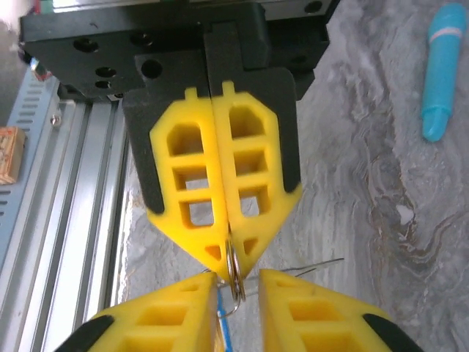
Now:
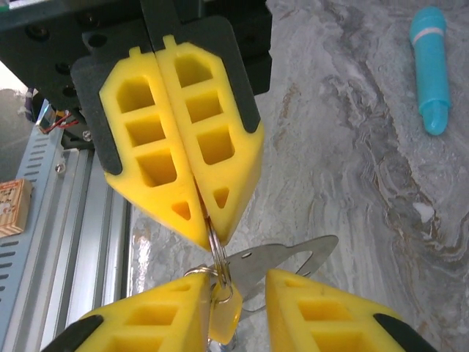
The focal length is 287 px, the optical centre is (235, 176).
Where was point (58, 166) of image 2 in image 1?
[53, 118]
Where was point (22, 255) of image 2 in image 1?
[14, 206]
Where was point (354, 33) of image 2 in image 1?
[373, 18]
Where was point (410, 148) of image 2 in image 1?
[404, 150]
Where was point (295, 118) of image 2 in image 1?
[300, 102]
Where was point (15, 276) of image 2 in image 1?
[7, 225]
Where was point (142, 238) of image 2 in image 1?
[135, 204]
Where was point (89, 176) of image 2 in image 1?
[85, 133]
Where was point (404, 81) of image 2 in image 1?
[412, 79]
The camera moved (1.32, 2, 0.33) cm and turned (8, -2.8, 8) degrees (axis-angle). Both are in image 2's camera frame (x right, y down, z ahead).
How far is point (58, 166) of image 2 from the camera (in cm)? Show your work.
In image 1: (53, 118)
Lens distortion: small
With the camera's turn undone = (53, 118) rotated by (-8, 2.8, -8) degrees = (71, 183)
Shift in y = 183 - 166 = 17 px
Pixels from centre = 183 - 176 = 7 px
Depth = (focal length * move down - pixels from centre * move ahead) / shift = (287 * 2 - 7 * 0.33) / 17 = (574 - 2.31) / 17 = 571.69 / 17 = 33.6 cm
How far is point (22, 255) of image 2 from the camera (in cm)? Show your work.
In image 1: (14, 206)
Lens distortion: small
With the camera's turn undone = (14, 206) rotated by (-8, 2.8, -8) degrees = (38, 275)
Shift in y = 275 - 255 = 20 px
Pixels from centre = 275 - 176 = 99 px
Depth = (focal length * move down - pixels from centre * move ahead) / shift = (287 * 2 - 99 * 0.33) / 20 = (574 - 32.67) / 20 = 541.33 / 20 = 27.1 cm
